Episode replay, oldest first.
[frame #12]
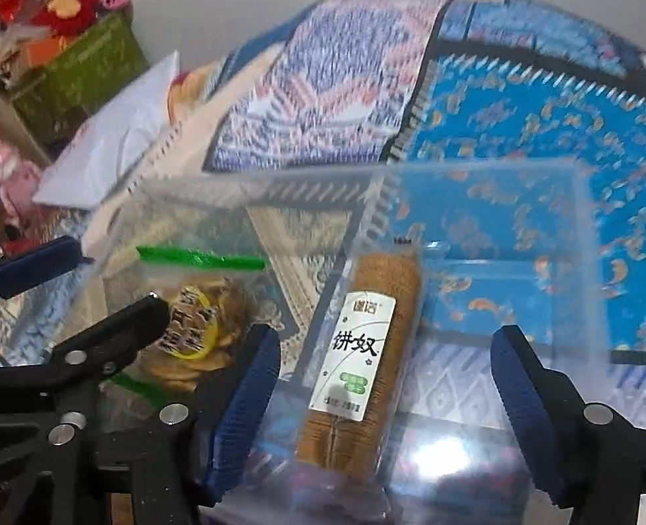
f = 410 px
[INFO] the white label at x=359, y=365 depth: 7 in.
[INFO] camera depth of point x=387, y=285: 7 in.
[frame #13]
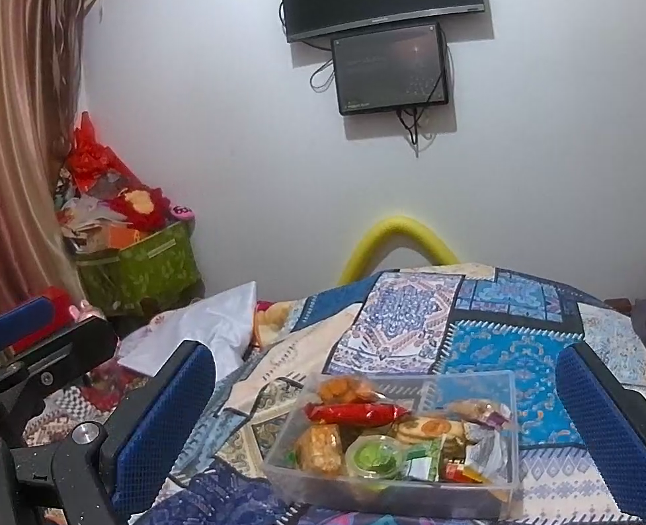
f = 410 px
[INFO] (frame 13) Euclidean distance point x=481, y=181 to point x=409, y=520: 50 in.
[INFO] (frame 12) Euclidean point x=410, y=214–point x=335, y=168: 3 in.
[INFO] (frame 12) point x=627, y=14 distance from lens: 31 in.
